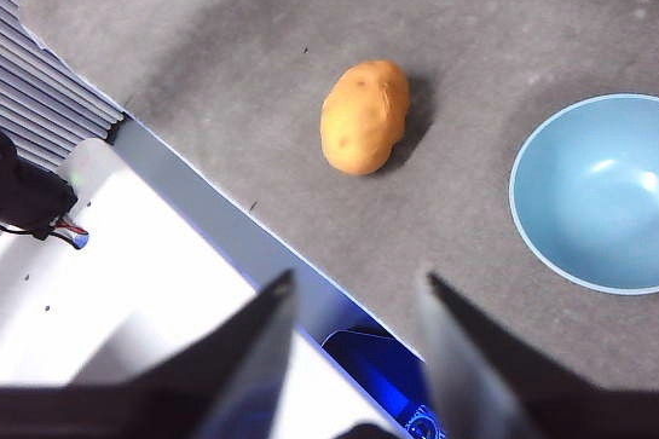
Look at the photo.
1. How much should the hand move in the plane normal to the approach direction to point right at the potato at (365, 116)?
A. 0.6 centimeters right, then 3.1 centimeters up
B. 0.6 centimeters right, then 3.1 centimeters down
B
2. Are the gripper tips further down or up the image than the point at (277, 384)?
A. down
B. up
B
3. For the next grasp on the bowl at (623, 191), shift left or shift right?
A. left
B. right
B
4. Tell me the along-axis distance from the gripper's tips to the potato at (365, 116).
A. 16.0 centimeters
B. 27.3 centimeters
B
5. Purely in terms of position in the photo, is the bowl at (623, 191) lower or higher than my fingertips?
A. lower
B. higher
B
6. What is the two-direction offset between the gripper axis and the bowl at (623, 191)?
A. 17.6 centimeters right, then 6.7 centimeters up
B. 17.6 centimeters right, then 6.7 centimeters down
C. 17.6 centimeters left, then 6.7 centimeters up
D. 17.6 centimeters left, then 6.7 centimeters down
B
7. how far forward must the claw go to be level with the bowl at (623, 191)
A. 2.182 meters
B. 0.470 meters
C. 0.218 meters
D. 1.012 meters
C
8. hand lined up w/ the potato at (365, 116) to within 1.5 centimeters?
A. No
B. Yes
A
